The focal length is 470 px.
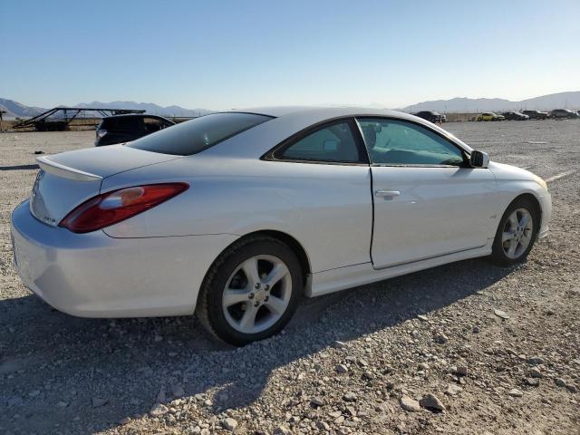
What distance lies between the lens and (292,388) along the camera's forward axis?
255 cm

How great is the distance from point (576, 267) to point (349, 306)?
8.00 ft

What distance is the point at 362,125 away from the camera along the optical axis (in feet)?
11.5

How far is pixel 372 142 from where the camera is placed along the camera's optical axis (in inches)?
137

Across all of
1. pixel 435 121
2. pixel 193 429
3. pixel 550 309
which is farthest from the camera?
pixel 435 121

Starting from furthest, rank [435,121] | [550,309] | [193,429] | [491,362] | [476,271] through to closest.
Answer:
1. [435,121]
2. [476,271]
3. [550,309]
4. [491,362]
5. [193,429]

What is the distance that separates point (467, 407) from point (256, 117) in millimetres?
2246

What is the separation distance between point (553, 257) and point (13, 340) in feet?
15.7

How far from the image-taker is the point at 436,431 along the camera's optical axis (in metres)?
2.22

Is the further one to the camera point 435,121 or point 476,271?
point 435,121

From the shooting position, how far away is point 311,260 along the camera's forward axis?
3.06m

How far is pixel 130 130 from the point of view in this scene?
11.7 m

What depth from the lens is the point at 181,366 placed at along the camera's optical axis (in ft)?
8.99

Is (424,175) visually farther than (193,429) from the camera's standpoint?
Yes

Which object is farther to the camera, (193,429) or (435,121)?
(435,121)

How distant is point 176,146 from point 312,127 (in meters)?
0.93

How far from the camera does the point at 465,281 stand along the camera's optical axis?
4.16m

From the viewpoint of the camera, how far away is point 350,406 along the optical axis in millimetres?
2396

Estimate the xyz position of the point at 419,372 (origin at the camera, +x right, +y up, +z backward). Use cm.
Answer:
(75, -90, -271)

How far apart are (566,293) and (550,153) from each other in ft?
43.4

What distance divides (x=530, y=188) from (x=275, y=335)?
2.97m

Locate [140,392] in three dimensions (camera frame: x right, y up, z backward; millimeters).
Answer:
(-795, -930, -2482)

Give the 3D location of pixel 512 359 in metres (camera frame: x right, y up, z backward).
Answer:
(1.36, -0.87, -2.87)
